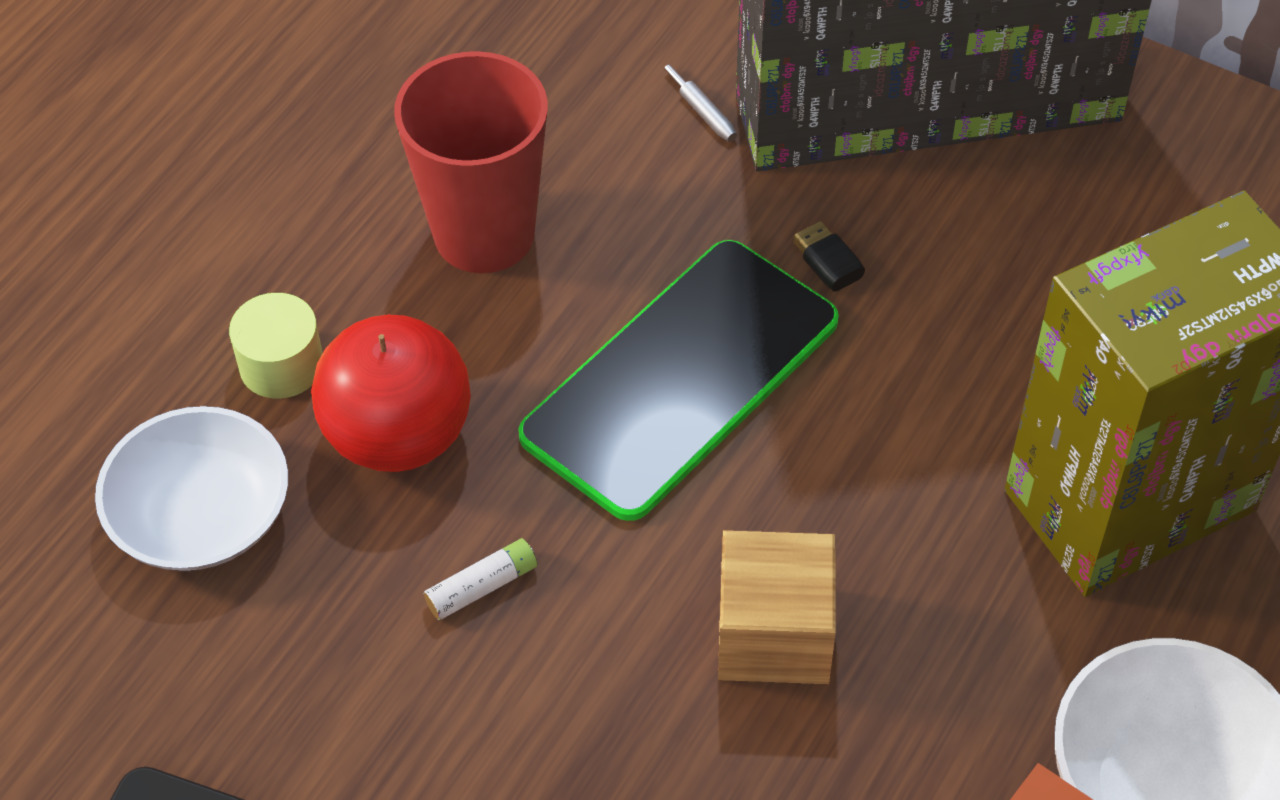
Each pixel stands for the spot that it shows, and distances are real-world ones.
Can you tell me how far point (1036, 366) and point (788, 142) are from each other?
0.230 meters

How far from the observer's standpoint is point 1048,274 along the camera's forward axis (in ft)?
3.537

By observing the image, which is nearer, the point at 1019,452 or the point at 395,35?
the point at 1019,452

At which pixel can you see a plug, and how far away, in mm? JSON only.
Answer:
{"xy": [703, 106], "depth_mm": 1132}

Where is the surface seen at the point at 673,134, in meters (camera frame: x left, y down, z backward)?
(-0.017, -0.135, -1.132)

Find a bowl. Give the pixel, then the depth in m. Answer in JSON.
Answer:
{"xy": [192, 488], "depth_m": 1.007}

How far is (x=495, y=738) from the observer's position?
0.938m

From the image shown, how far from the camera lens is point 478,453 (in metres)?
1.022

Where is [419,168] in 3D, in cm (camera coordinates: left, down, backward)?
(10.1, -10.6, -102.0)

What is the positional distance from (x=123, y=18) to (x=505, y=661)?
17.48 inches

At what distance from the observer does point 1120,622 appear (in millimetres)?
967

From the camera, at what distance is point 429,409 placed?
97.3 centimetres

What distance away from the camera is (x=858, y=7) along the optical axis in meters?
1.033

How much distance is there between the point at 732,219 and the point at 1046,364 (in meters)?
0.233

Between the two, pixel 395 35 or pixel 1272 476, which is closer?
pixel 1272 476

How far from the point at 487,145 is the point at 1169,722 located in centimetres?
42.0

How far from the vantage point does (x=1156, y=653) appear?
3.020 ft

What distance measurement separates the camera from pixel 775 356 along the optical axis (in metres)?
1.041

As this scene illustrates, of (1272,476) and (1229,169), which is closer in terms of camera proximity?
(1272,476)
